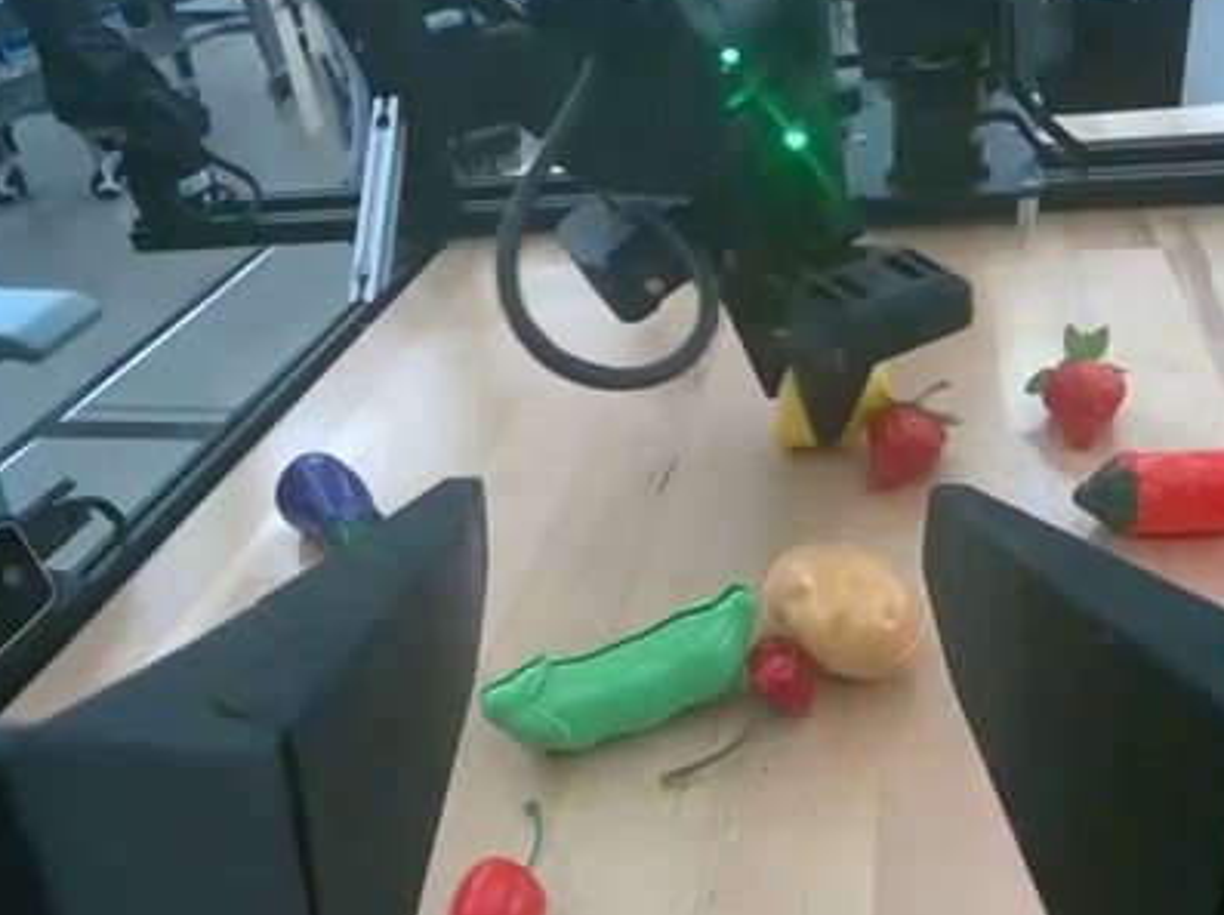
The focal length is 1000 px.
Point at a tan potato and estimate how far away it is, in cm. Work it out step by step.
Position in the image: (837, 596)
Edges: (785, 555), (905, 661)
Span in the image = √((905 - 785)² + (661 - 555)²) = 160 px
Real span ≈ 5.2 cm
Depth = focal length · real span / span in the image = 1000 · 5.2 / 160 = 32.5 cm
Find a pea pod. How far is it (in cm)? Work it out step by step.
Position in the image: (590, 697)
Edges: (500, 727), (749, 636)
Span in the image = √((749 - 500)² + (727 - 636)²) = 265 px
Real span ≈ 8.5 cm
Depth = focal length · real span / span in the image = 1000 · 8.5 / 265 = 32.1 cm
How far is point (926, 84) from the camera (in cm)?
61.0
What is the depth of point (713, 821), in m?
0.298
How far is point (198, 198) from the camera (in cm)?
82.4
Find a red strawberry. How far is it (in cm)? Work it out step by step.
Position in the image: (911, 429)
Edges: (867, 439), (944, 434)
Span in the image = √((944 - 867)² + (439 - 434)²) = 77 px
Real span ≈ 3.2 cm
Depth = focal length · real span / span in the image = 1000 · 3.2 / 77 = 41.6 cm
